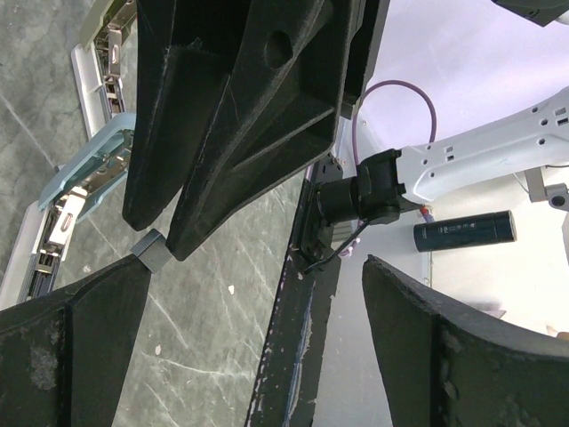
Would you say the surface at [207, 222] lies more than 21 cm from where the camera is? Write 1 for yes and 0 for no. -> 0
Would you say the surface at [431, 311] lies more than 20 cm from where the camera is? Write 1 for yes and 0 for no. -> 0
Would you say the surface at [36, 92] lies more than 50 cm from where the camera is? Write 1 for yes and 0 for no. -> 0
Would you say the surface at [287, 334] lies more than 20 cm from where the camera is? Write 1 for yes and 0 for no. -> 1
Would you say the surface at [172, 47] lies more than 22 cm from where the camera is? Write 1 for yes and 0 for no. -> 0
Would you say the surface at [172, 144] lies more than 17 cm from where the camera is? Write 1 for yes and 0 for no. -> 0
